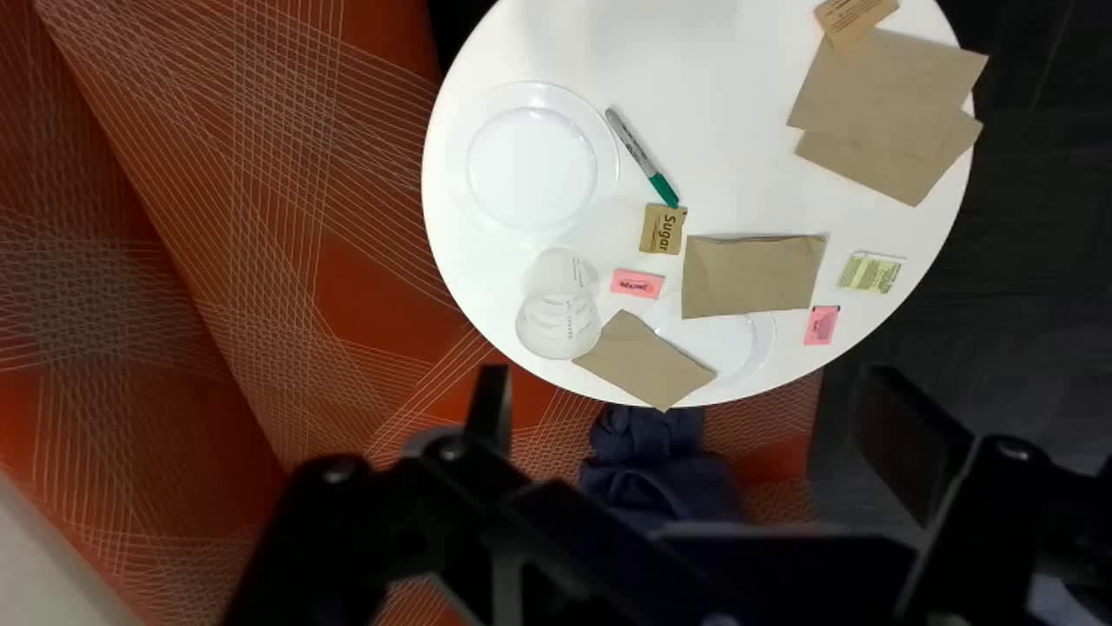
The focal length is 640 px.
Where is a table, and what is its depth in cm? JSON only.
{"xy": [738, 96], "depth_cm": 65.0}
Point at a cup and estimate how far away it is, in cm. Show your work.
Position in the image: (558, 309)
Edge pixels: (548, 358), (577, 257)
Apparent size = √((577 - 548)² + (358 - 257)²) = 105 px
True size ≈ 12.3 cm
Depth = focal length · true size / apparent size = 640 · 12.3 / 105 = 75.0 cm
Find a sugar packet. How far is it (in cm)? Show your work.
Position in the image: (663, 229)
Edge pixels: (659, 253), (665, 205)
Apparent size = √((665 - 659)² + (253 - 205)²) = 48 px
True size ≈ 5.8 cm
Depth = focal length · true size / apparent size = 640 · 5.8 / 48 = 77.3 cm
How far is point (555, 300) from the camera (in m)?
0.700
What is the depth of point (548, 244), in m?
0.749
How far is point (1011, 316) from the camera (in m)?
1.509
